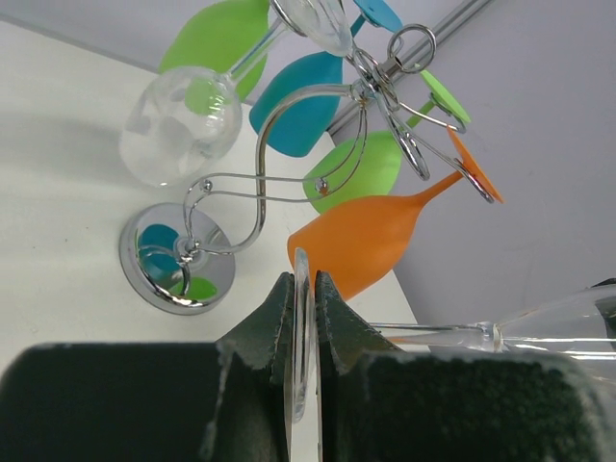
How far does the point at <525, 222> lie from the point of view of this shot in cm? No need to be exact. Format: JSON
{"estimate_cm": 71}
How far is the point at <186, 143> from me, looking through this camera in cm? No need to be exact. Format: JSON
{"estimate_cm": 28}
what depth is the point at <52, 56> at
Give it in cm. No need to be exact. Format: JSON
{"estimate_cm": 49}
Distance of the point at <517, 281> from the lens in cm? No need to be exact. Format: JSON
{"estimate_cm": 72}
depth from camera for the point at <447, 49>
Give it in cm. No need to be exact. Format: JSON
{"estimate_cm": 81}
At what distance from the camera does the point at <449, 234> appear in cm? No need to be exact. Format: JSON
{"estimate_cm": 81}
How far are the point at <517, 281> and the point at <449, 234> from each other in cm? No need to be exact. Format: JSON
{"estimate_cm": 16}
I want to know how far the point at <240, 308> is from the camera. Give it in cm. No need to be exact. Format: JSON
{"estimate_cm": 50}
